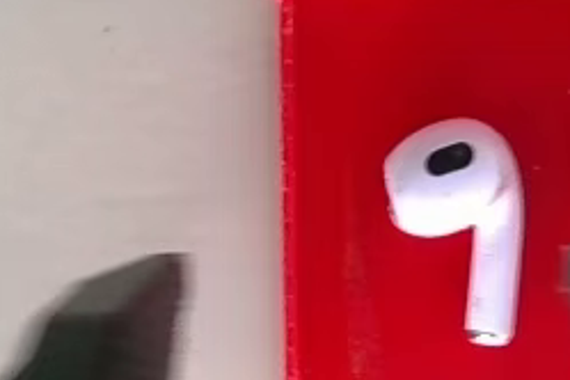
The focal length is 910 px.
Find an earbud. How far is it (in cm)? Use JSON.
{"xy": [452, 177], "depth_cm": 13.4}
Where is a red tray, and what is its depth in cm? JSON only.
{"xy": [543, 10], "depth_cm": 14.6}
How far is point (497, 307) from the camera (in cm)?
14.2
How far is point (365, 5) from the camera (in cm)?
14.5
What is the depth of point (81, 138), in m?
0.153
